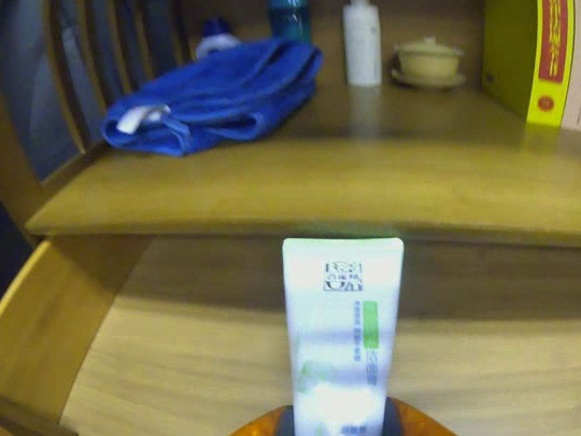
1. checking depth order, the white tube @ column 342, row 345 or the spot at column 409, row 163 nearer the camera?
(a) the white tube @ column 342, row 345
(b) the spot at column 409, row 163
a
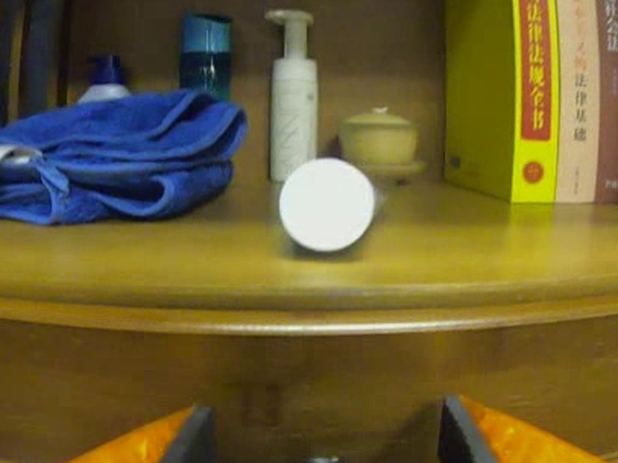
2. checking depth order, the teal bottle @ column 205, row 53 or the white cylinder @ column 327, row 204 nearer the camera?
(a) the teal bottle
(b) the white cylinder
b
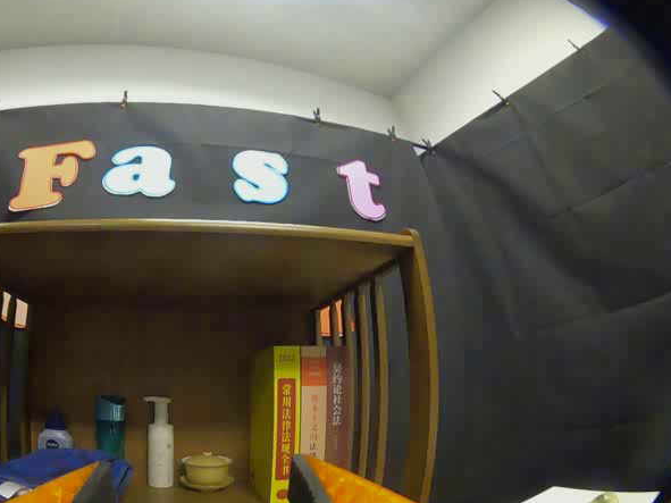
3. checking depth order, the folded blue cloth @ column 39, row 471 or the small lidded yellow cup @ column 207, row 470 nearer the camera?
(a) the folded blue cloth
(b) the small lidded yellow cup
a
